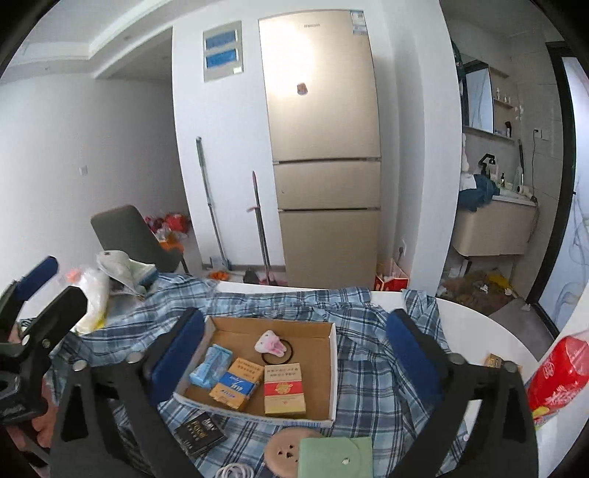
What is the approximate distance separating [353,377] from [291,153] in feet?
3.148

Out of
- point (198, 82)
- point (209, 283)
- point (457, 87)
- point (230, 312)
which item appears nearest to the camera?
point (230, 312)

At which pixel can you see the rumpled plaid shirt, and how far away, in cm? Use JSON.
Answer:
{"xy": [371, 371], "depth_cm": 31.0}

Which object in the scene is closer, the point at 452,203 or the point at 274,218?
the point at 452,203

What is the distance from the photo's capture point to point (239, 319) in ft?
1.298

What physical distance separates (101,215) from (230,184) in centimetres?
99.0

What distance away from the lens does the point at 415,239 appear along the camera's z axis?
1206 mm

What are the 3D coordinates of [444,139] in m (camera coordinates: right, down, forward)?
(0.787, -0.550, 0.888)

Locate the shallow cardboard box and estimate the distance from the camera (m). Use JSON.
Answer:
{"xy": [333, 371], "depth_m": 0.294}

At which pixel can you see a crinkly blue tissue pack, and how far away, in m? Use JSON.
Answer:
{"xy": [211, 367], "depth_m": 0.305}

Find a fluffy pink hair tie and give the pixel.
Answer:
[270,342]

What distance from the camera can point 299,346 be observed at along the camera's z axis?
0.375 meters

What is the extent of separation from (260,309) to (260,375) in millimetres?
171

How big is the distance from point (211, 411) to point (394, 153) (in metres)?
1.656

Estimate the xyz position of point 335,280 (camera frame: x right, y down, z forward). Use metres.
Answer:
(0.241, 0.203, 1.283)

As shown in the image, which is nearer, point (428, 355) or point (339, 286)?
point (428, 355)

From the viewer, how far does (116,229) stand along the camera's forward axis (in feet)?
2.965

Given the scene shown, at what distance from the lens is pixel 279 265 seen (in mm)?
1888

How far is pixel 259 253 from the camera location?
6.188ft

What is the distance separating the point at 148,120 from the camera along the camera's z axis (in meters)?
2.365

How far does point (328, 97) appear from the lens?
2.808 ft
